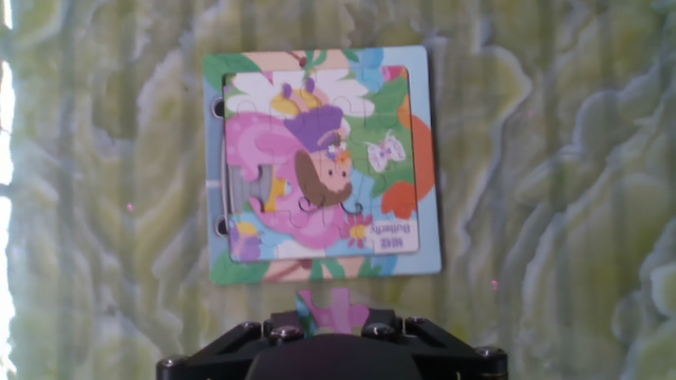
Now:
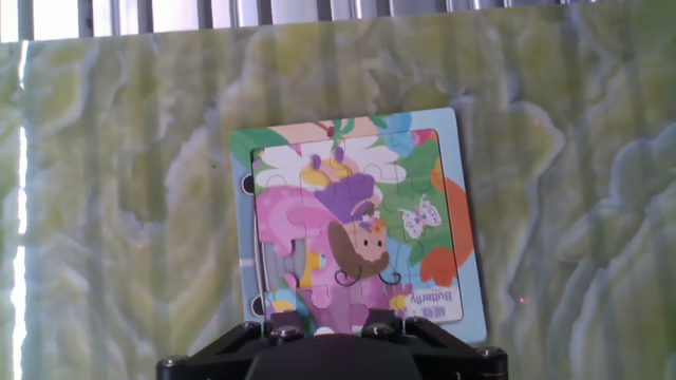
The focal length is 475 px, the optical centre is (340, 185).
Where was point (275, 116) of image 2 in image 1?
[249, 43]
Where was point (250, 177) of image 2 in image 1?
[221, 101]
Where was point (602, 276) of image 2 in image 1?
[559, 220]
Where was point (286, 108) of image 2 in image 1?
[261, 36]
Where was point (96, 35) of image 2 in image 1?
out of view
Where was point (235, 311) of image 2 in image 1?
[199, 231]
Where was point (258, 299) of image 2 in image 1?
[222, 220]
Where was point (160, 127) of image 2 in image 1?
[136, 47]
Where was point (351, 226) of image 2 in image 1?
[317, 155]
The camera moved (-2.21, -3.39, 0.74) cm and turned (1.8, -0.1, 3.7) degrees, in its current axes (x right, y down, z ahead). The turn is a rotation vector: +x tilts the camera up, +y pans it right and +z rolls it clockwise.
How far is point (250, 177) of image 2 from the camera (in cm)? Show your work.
In image 1: (221, 101)
Lens distortion: small
With the camera's turn undone = (221, 101) rotated by (-1.8, 0.1, -3.7) degrees = (218, 124)
Disparity in y = 124 - 177 = -53 px
Pixels from centre = 124 - 185 = -61 px
Depth = (focal length * move down - pixels from centre * move ahead) / disparity = (475 * (-3.39) - (-61) * 0.74) / (-53) = (-1610.25 - (-45.14)) / (-53) = -1565.11 / (-53) = 29.5 cm
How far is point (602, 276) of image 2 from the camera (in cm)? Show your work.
In image 1: (559, 220)
Lens distortion: small
With the camera's turn undone = (559, 220) rotated by (-1.8, 0.1, -3.7) degrees = (563, 221)
Disparity in y = 221 - 276 = -55 px
Pixels from centre = 221 - 185 = 36 px
Depth = (focal length * move down - pixels from centre * move ahead) / disparity = (475 * (-3.39) - 36 * 0.74) / (-55) = (-1610.25 - 26.64) / (-55) = -1636.89 / (-55) = 29.8 cm
